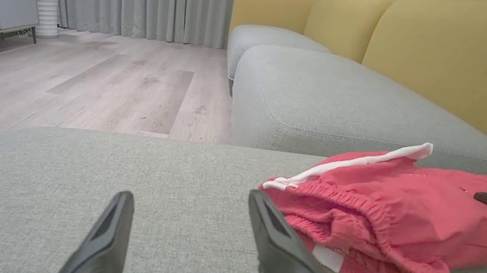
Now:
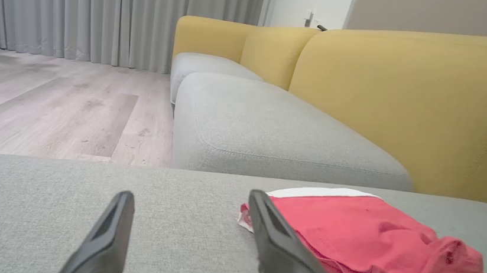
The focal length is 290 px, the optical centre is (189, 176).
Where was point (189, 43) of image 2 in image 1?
[248, 14]
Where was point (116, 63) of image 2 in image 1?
[171, 39]
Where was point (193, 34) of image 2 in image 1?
[252, 4]
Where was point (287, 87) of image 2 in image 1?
[360, 60]
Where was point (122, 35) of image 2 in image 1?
[178, 9]
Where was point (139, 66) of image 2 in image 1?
[194, 42]
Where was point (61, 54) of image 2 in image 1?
[118, 31]
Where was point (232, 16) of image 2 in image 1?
out of view
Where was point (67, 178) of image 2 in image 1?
[146, 154]
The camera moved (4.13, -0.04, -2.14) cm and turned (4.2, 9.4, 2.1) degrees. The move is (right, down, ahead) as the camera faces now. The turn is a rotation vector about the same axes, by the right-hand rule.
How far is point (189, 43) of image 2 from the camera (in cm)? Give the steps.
Same point in image 1: (248, 14)
Lens distortion: small
Corrected for the turn = (248, 14) rotated by (-4.2, -9.4, -2.1) degrees = (193, 42)
Disparity in x = 193 - 189 = 4 px, too small to triangulate
Depth ~ 274.8 cm
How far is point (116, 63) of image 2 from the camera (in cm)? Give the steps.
Same point in image 1: (171, 39)
Lens distortion: small
Corrected for the turn = (171, 39) rotated by (-4.2, -9.4, -2.1) degrees = (119, 63)
Disparity in x = 119 - 116 = 3 px, too small to triangulate
Depth ~ 341.5 cm
